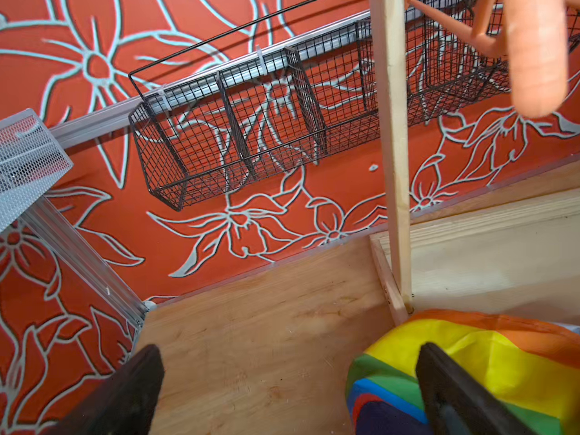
Q1. Order the shorts at pixel (497,366) and pixel (287,211) by distance to the camera: which is closest?
A1. the shorts at pixel (497,366)

Q2. Tell me the distance from the viewpoint to pixel (428,267).
A2. 0.494 m

Q3. From the camera's point of view, is pixel (59,259) more than 0.34 m away?
A3. yep

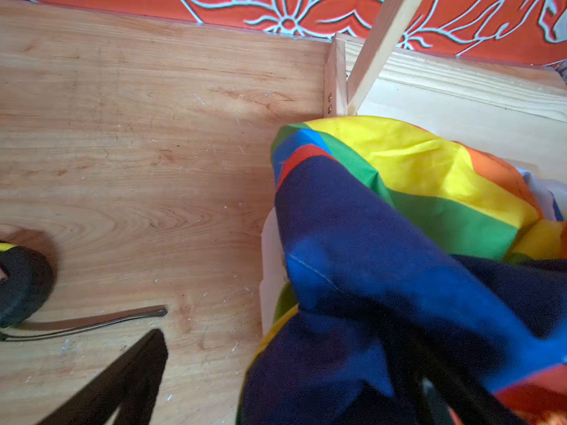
Q4. Order pixel (383,46) and pixel (441,372) by distance to the camera: which is closest?
A4. pixel (441,372)

Q5. Tell me the distance from the viewpoint to pixel (205,283).
A5. 0.256 m

Q6. From the camera's point of view, is pixel (198,260) more than 0.5 m away?
A6. nope

